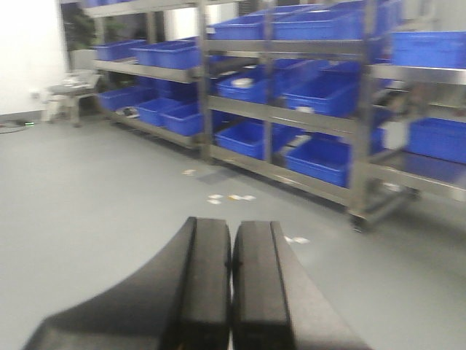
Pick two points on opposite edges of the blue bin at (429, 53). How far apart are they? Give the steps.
Actual size ≈ 14.0 cm
Endpoints: (429, 32), (429, 66)
Apparent size = 66 − 32 = 34 px
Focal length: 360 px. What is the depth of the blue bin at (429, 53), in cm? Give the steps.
Depth = focal length × actual size / apparent size = 360 × 14.0 / 34 = 148.2 cm
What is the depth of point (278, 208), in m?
2.037
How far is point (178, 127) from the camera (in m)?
2.700
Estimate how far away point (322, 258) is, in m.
1.642
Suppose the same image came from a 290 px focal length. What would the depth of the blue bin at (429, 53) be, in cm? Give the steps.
Depth = focal length × actual size / apparent size = 290 × 14.0 / 34 = 119.4 cm
